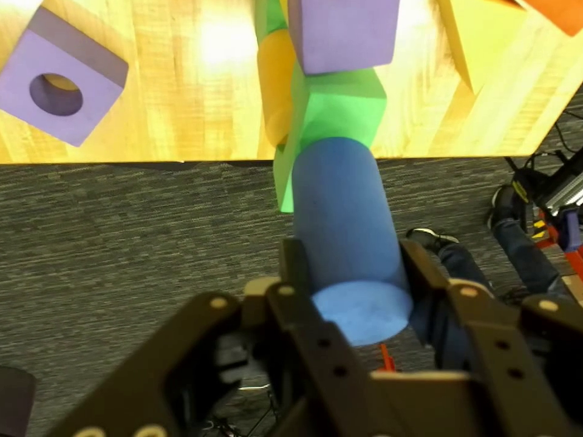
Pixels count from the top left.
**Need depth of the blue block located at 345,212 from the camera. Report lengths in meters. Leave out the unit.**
0.170

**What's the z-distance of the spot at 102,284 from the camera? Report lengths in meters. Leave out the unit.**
2.526

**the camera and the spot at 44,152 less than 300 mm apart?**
Nope.

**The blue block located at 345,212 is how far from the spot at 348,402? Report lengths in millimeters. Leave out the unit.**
100

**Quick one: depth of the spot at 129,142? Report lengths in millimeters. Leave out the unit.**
430

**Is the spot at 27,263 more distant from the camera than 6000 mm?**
Nope.

